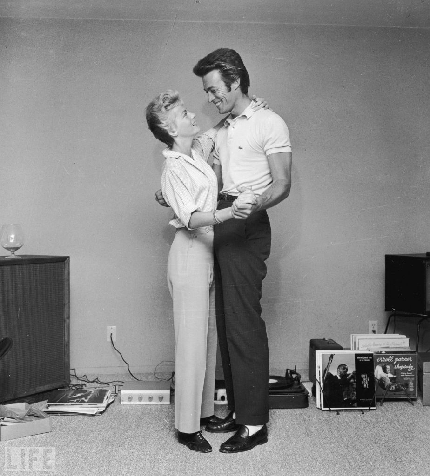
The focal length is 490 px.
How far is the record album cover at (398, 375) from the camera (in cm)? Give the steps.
Opposite edges: (395, 351), (395, 399)
Physical size ~ 27.4 cm
Apparent size = 399 - 351 = 48 px
Depth = focal length * physical size / apparent size = 490 * 27.4 / 48 = 279.7 cm
